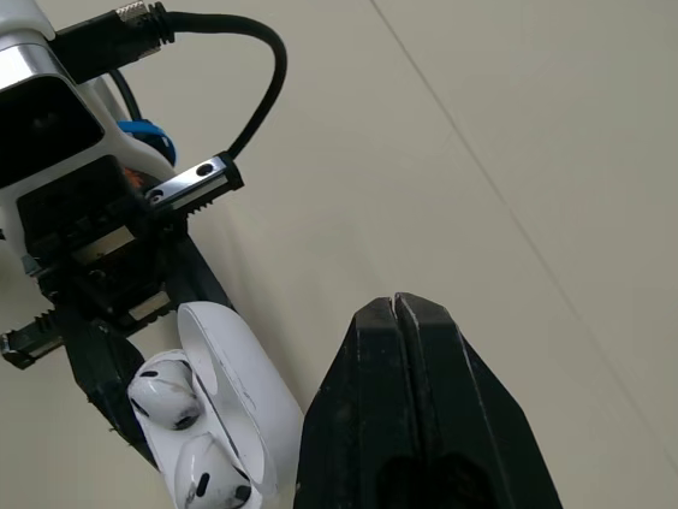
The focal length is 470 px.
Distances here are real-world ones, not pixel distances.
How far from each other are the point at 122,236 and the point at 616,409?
0.880ft

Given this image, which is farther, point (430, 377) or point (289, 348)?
point (289, 348)

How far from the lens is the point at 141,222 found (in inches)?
6.51

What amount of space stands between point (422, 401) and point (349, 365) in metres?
0.013

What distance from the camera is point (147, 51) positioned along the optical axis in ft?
0.481

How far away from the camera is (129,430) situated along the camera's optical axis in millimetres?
134

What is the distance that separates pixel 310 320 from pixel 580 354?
6.52 inches

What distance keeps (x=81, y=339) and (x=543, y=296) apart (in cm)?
26.5

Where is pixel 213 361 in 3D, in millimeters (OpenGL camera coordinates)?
(-28, -24, -107)

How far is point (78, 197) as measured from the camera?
0.154 meters

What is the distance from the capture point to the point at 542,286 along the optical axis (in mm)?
309

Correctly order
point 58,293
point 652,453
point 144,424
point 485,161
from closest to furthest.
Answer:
1. point 144,424
2. point 58,293
3. point 652,453
4. point 485,161

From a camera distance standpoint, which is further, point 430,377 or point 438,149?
point 438,149

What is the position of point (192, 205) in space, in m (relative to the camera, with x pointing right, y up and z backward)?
(-0.054, 0.018, -0.179)

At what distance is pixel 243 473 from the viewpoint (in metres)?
0.098

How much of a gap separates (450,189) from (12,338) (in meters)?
0.285

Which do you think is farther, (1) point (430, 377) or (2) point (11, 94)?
(2) point (11, 94)

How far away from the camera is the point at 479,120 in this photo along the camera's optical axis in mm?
406

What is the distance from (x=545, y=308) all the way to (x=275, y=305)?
0.172 metres

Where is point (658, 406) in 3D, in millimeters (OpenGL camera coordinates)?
(184, -87, -261)

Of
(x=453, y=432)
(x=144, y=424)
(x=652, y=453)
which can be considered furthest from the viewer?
(x=652, y=453)

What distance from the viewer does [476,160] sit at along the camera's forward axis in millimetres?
378

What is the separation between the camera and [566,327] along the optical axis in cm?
29.1
